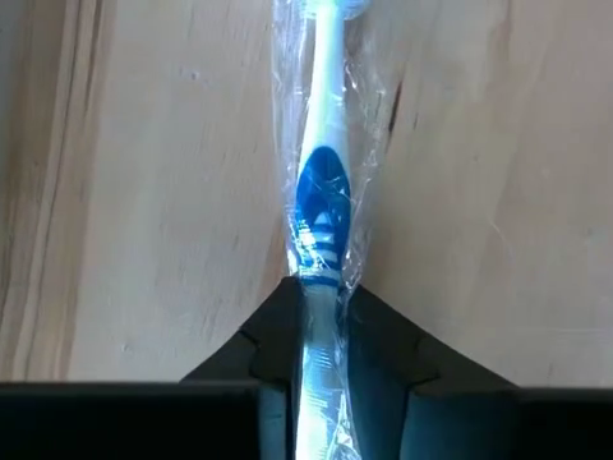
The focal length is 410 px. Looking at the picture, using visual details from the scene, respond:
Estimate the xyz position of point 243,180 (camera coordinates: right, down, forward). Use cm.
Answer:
(-1.6, -1.2, 10.1)

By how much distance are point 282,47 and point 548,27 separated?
0.060m

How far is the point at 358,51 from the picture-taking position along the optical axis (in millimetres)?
95

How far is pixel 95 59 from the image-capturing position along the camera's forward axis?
0.097 metres

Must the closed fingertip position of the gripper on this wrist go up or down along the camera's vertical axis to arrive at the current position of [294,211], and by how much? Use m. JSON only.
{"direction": "up", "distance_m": 0.024}

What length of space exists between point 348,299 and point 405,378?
33 millimetres

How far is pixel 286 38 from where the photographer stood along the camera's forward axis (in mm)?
96

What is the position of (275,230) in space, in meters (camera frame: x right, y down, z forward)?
(-0.008, 0.000, 0.103)

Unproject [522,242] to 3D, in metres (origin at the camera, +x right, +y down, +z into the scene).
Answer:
(0.052, 0.003, 0.103)

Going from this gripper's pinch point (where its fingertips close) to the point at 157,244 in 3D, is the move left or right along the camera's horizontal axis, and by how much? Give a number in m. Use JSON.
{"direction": "left", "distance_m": 0.042}

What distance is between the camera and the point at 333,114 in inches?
3.58

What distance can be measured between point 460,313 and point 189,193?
74mm

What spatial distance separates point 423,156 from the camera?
100 mm

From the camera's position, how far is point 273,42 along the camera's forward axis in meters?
0.096

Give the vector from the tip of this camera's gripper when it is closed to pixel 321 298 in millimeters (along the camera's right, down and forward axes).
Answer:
(-1, -5, -17)

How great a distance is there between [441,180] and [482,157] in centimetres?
1.1

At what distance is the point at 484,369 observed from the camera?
0.064 m

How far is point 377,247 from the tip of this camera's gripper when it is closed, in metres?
0.022

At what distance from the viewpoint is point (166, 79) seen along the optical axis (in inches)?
3.83

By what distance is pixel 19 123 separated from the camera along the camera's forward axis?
9.9 centimetres

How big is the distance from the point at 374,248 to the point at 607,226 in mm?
55

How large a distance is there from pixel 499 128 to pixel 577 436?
78 mm
